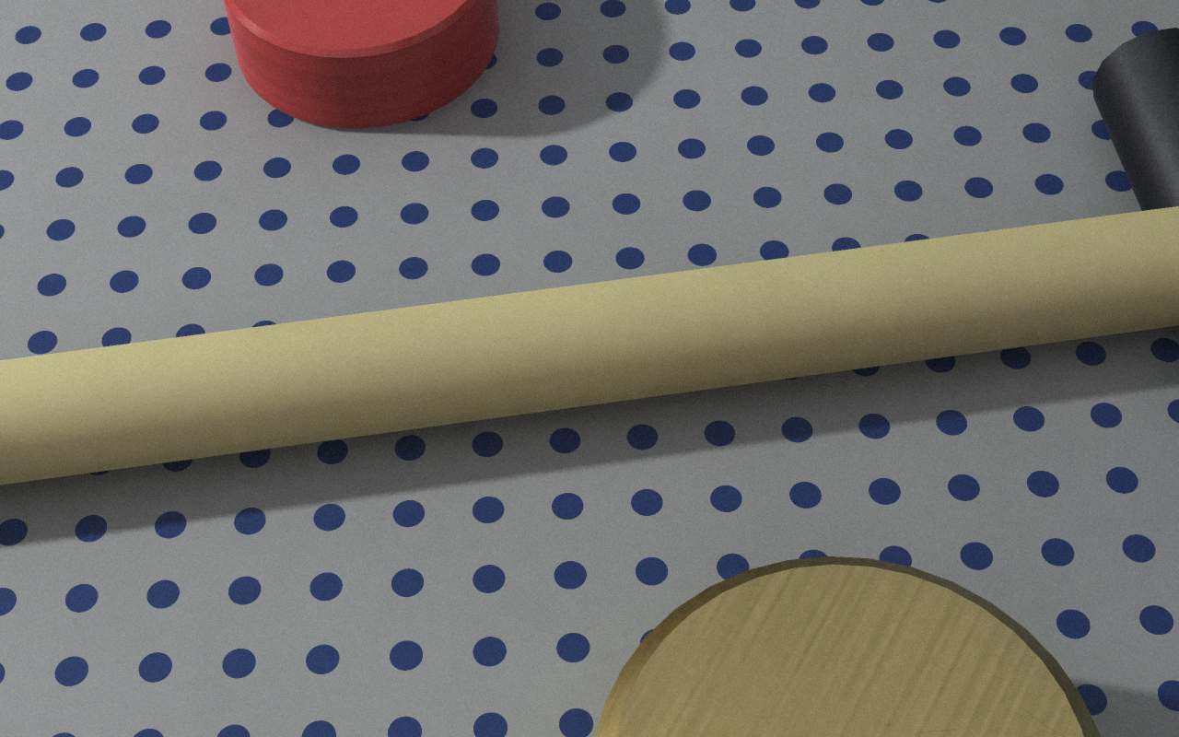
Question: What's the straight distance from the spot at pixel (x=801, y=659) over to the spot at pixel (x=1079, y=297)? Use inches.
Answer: The distance is about 4 inches.

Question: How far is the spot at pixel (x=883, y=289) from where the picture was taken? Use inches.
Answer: The depth is 15 inches.

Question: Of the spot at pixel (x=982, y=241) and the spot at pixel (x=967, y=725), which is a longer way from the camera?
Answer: The spot at pixel (x=982, y=241) is further away.

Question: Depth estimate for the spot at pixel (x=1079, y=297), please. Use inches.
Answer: That's 15 inches.

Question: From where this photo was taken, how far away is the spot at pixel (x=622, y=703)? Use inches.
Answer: 12 inches, roughly.

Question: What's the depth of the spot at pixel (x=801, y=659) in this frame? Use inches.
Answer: Roughly 13 inches.

